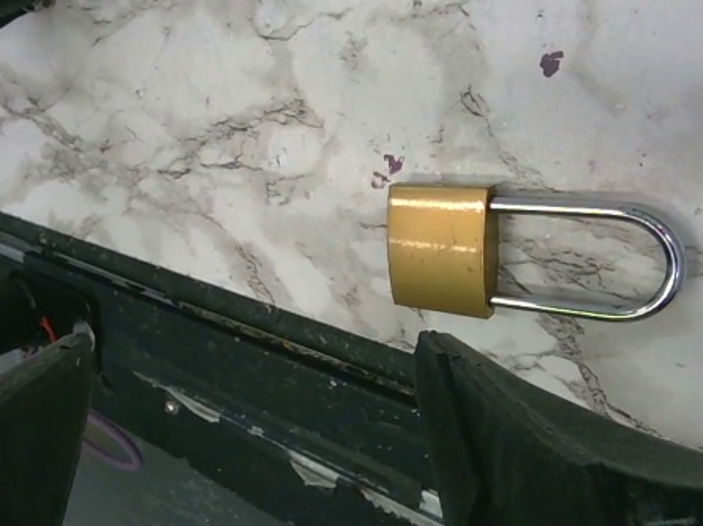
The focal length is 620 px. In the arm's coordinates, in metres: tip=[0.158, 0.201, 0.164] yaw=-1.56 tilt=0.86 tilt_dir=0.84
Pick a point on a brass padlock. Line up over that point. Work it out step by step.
Brass padlock: pixel (443, 248)
Where the gripper would land: (489, 225)
Gap right in the picture: about -0.018 m
Gap up in the picture: about -0.013 m
Picture right, in the arm's axes = (cos(yaw), sin(yaw)) = (cos(-1.56), sin(-1.56)) = (0.011, -1.000)
Picture up, in the arm's axes = (-sin(yaw), cos(yaw)) = (1.000, 0.011)
Move = gap right * picture right + gap up * picture up = -0.018 * (0.011, -1.000) + (-0.013) * (1.000, 0.011) = (-0.013, 0.018) m
New position = tip + move = (0.158, 0.201) + (-0.013, 0.018) = (0.145, 0.219) m
Distance to move = sqrt((-0.013)^2 + 0.018^2) = 0.022 m
Lined up to begin with (within 0.02 m)? 0.022 >= 0.02, so no
